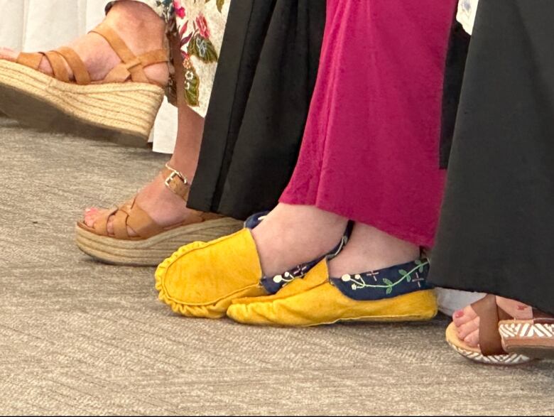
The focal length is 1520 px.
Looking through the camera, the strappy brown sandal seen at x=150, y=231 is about 2.02 m away.
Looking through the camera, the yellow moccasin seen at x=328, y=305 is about 1.77 m away.
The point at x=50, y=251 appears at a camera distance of 2.09 m.
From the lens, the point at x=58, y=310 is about 1.80 m away.
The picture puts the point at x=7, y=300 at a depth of 1.84 m.
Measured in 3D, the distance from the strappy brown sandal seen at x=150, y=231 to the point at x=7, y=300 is 0.25 m.
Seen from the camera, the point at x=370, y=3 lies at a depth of 1.70 m.
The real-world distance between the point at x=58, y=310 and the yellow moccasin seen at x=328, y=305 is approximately 0.32 m.
